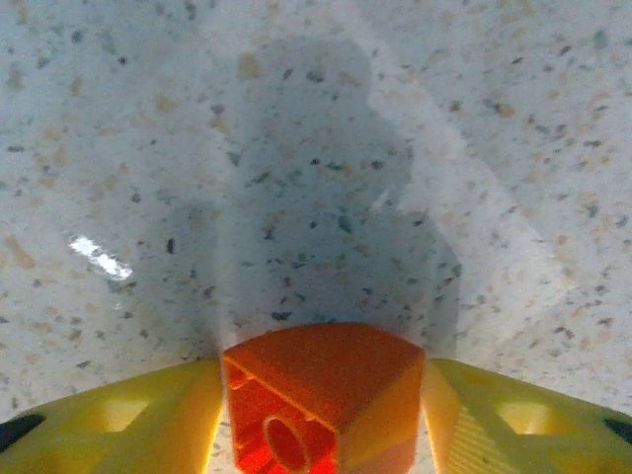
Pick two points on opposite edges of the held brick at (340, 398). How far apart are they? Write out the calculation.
Real span ≈ 4.2 cm
Opposite edges: (229, 398), (420, 398)
Span in the image = 420 − 229 = 191 px
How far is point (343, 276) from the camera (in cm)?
8.6
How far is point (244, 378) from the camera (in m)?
0.08
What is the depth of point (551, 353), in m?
0.10
